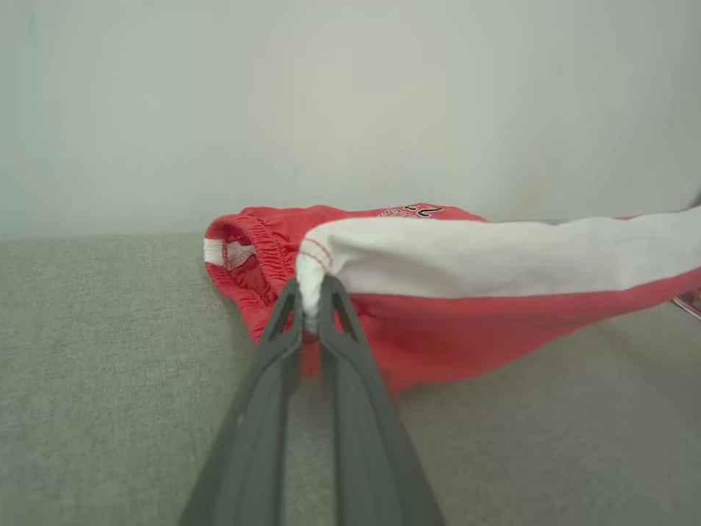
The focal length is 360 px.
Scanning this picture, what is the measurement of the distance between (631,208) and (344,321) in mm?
1060

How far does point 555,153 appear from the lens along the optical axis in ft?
2.243

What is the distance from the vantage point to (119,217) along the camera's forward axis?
40.3 centimetres

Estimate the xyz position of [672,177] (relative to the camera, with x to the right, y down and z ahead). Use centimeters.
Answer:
(77.4, -20.4, 92.8)

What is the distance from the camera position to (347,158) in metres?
0.506

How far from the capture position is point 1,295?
0.608 feet

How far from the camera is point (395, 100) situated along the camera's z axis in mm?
489

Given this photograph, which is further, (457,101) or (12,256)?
(457,101)

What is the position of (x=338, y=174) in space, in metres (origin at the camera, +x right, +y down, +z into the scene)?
(-0.017, -0.125, 0.512)

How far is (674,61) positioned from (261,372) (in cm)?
93.4

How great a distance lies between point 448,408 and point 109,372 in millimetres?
182

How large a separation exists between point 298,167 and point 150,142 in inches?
7.23

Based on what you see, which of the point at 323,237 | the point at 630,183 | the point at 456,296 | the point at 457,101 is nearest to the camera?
the point at 323,237

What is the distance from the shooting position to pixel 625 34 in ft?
1.957

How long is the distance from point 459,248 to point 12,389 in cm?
20.1

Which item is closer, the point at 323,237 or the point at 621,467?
the point at 323,237

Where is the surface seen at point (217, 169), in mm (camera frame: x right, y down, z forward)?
(-163, -116, 430)

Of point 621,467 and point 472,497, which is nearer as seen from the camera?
point 472,497

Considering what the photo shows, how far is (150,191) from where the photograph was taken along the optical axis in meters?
0.405

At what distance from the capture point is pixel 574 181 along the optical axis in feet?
2.475

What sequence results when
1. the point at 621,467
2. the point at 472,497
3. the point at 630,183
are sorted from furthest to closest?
the point at 630,183 > the point at 621,467 > the point at 472,497

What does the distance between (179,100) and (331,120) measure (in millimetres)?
185

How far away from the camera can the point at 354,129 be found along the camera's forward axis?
1.592 feet
